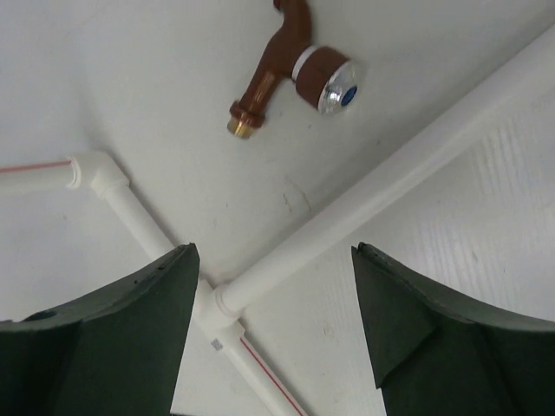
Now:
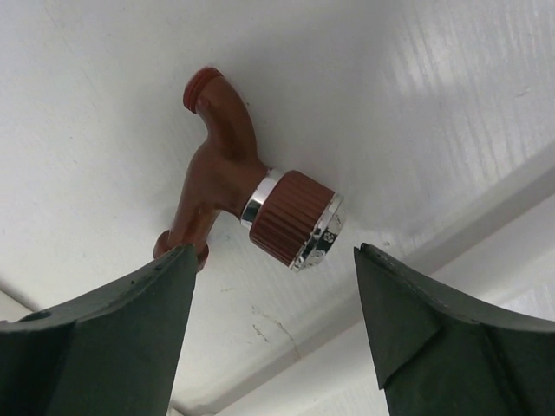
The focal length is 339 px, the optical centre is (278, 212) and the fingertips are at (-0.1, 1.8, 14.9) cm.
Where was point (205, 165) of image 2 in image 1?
[275, 43]
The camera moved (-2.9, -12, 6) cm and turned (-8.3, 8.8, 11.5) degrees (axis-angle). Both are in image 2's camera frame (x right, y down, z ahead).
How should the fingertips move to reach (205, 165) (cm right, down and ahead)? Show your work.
In image 1: (275, 43)
Lens distortion: small
With the camera's turn undone = (275, 43) rotated by (8.3, -8.8, -11.5) degrees = (177, -18)
Shift in y = -18 - 165 = -183 px
Pixels from centre = -18 - 212 = -230 px
Depth = (focal length * move down - pixels from centre * move ahead) / shift = (339 * (-12) - (-230) * 6) / (-183) = (-4068 - (-1380)) / (-183) = -2688 / (-183) = 14.7 cm
Right of the camera = (x - centre x) * depth / focal length = (205 - 278) * 14.7 / 339 = -3.2 cm
Down from the camera = (y - centre y) * depth / focal length = (165 - 212) * 14.7 / 339 = -2.0 cm
Offset = (right, down, depth) - fingertips = (-3.2, -2.0, 14.7) - (-0.1, 1.8, 14.9) = (-3.1, -3.8, -0.2) cm
Would closing now pinch that exact spot? no
